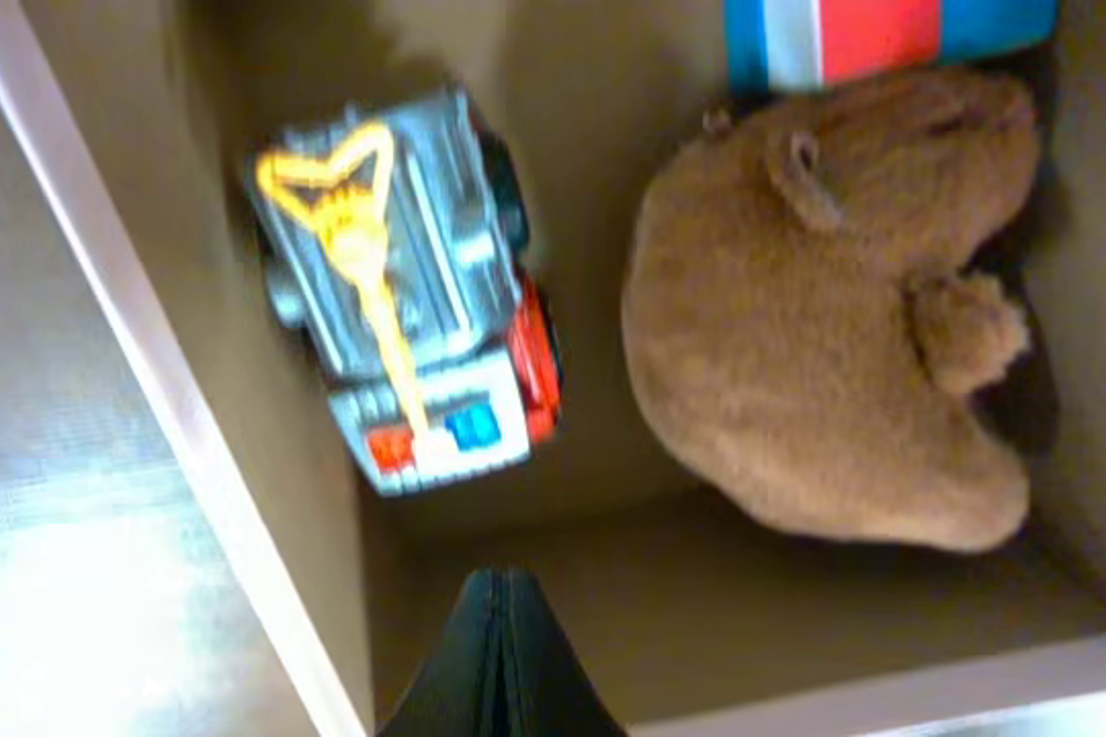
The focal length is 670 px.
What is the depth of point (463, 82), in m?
0.18
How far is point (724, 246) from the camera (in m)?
0.14
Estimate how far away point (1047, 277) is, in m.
0.15
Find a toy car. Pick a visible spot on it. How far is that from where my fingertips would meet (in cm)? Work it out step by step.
Where the fingertips would meet: pixel (502, 605), depth ≈ 9.5 cm
Toy car: pixel (386, 191), depth ≈ 12.4 cm
Forward = object depth - fingertip depth = 12.4 - 9.5 = 2.9 cm
Right of the fingertips ≈ -2.2 cm
Down from the fingertips ≈ -6.7 cm
Straight-line distance = sqrt(forward^2 + right^2 + down^2) = sqrt(2.9^2 + (-2.2)^2 + (-6.7)^2) = 7.6 cm
